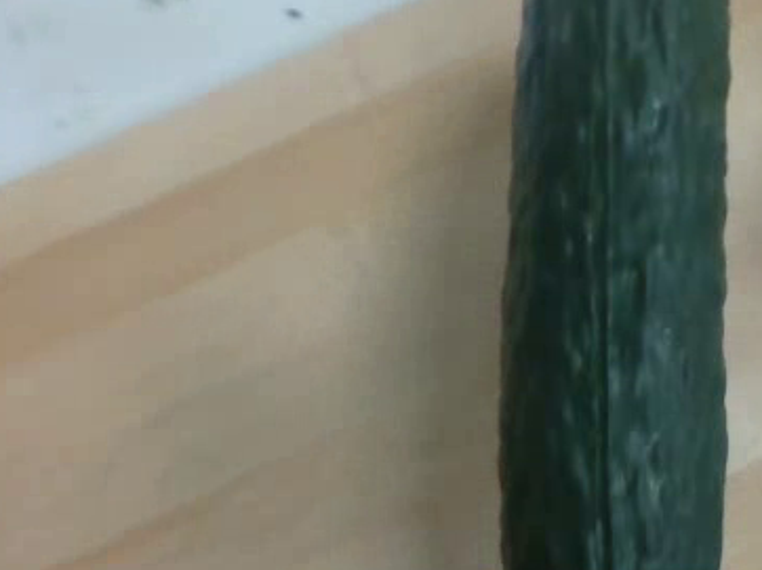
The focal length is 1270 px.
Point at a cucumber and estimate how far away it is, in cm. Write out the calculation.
Pixel: (617, 324)
Endpoints: (502, 388), (725, 389)
Span in pixels = √((725 - 502)² + (389 - 388)²) = 223 px
True span ≈ 3.1 cm
Depth = focal length · true span / span in pixels = 1270 · 3.1 / 223 = 17.7 cm
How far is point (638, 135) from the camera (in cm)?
17.7
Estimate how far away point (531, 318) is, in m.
0.177
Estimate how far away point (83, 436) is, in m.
0.282
